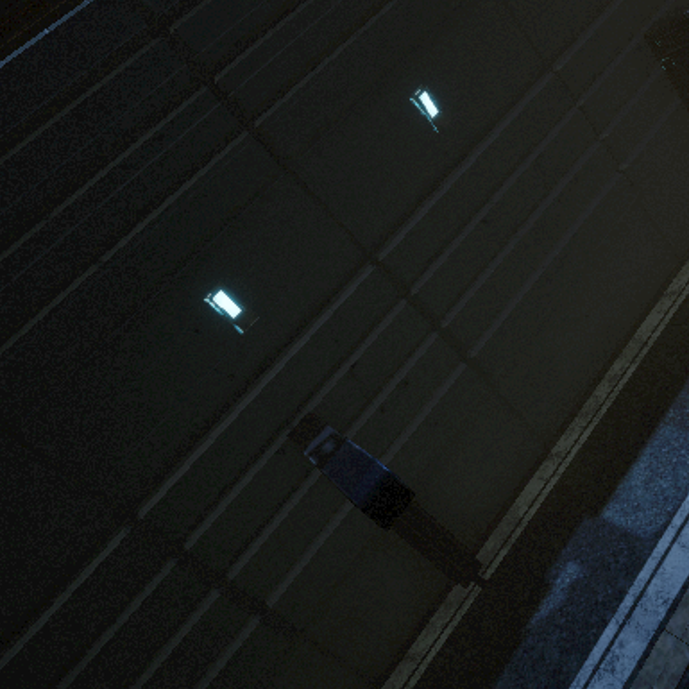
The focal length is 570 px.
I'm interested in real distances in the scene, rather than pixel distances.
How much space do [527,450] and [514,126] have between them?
7047mm

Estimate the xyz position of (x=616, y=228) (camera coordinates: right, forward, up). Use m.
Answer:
(6.53, 12.76, 2.80)

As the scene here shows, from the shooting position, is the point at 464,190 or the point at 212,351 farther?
the point at 464,190

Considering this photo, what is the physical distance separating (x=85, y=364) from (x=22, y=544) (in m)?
2.84

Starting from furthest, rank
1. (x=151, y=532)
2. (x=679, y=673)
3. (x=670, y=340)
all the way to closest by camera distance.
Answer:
(x=670, y=340)
(x=151, y=532)
(x=679, y=673)

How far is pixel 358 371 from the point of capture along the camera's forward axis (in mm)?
10855

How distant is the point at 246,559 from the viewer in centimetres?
1056

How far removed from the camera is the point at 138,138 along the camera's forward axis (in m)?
9.59

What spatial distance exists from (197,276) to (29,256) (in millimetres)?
2342

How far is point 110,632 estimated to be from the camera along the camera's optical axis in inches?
394

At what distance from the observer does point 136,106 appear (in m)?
9.34

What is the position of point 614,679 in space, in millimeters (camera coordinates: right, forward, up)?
(4006, 8208, -4899)

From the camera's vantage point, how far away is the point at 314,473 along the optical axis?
10.9m

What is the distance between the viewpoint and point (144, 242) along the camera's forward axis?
31.4 feet

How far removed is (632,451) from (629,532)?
5.75 ft

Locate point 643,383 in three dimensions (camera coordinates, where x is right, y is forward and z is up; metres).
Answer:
(6.52, 11.69, -0.84)

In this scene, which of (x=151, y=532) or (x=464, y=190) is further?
(x=464, y=190)

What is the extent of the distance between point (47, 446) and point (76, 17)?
21.3 feet

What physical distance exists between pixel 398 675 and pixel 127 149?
10723 millimetres

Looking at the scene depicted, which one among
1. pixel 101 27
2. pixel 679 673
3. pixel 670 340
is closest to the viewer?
pixel 679 673

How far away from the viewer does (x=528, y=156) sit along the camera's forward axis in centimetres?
1178

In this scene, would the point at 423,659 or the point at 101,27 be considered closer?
the point at 101,27

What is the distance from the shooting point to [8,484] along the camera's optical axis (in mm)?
9539
